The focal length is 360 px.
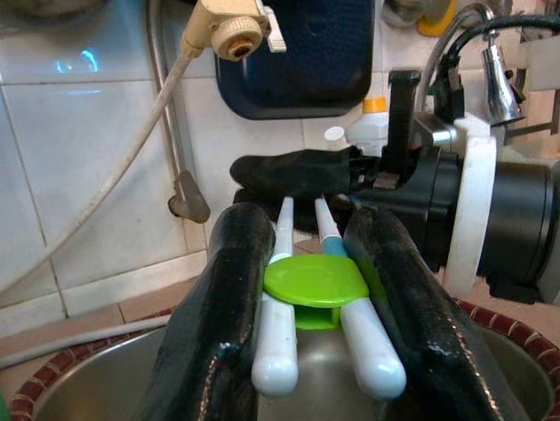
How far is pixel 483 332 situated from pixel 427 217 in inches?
11.47

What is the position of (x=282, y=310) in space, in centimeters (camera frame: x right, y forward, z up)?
(0.0, 7.1, -2.0)

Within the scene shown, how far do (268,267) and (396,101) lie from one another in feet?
0.33

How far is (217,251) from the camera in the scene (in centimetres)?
7.8

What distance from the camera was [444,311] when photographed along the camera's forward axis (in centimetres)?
6.2

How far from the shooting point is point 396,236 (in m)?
0.08

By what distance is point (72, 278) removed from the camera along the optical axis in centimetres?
42.3

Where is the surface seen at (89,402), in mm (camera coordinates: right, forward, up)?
(-189, 353, -190)

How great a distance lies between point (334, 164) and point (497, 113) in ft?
1.45

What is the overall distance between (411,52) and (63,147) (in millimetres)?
593

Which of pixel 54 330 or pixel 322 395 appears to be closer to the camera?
pixel 54 330

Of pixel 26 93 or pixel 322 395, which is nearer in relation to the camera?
pixel 26 93

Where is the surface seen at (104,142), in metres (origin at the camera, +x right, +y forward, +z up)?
(-0.207, 0.421, 0.080)

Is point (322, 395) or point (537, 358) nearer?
point (537, 358)

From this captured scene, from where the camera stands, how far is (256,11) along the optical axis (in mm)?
282

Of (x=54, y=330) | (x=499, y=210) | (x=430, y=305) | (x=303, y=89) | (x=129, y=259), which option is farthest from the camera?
(x=303, y=89)

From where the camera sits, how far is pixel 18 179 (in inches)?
15.02

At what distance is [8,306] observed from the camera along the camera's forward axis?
15.44 inches

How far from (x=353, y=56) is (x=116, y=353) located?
1.662 ft

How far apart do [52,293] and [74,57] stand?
270 millimetres

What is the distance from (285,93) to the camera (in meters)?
0.50

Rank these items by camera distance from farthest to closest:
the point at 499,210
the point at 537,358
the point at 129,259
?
the point at 129,259
the point at 537,358
the point at 499,210

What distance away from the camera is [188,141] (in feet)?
1.55
